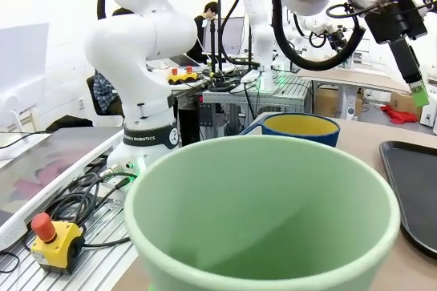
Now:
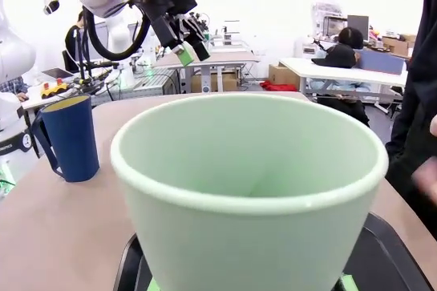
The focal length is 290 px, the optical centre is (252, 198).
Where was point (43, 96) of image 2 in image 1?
[170, 82]
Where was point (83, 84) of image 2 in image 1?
[214, 78]
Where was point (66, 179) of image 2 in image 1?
hidden
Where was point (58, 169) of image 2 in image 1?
hidden
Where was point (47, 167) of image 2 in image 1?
hidden
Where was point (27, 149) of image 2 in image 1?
[173, 146]
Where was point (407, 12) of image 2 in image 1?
out of view
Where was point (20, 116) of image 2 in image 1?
[170, 106]
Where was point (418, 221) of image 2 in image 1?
out of view
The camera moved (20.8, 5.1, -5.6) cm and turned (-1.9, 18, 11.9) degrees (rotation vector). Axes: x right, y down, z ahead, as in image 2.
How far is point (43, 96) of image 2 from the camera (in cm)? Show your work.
Same point in image 1: (170, 82)
Lens distortion: too large to triangulate
Depth ≈ 141.7 cm
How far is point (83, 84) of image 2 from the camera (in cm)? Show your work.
Same point in image 1: (214, 78)
Lens distortion: too large to triangulate
Depth ≈ 165.3 cm
